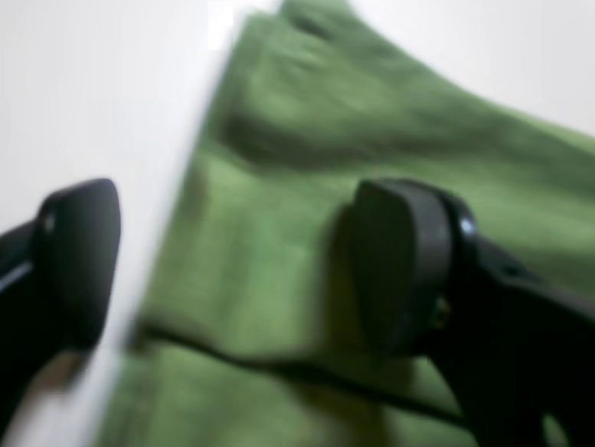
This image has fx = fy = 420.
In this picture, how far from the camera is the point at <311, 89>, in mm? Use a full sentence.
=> The camera is separated from the point at <311, 89> by 128 mm.
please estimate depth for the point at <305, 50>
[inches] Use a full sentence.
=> The camera sees the point at <305, 50> at a depth of 5.1 in.
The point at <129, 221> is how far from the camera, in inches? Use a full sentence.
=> The point at <129, 221> appears at a camera distance of 4.3 in.
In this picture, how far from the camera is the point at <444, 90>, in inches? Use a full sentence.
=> From the lens, the point at <444, 90> is about 5.5 in away.
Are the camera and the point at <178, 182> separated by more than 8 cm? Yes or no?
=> Yes.
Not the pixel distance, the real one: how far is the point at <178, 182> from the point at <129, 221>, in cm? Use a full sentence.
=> Between the point at <178, 182> and the point at <129, 221>, the distance is 1.7 cm.
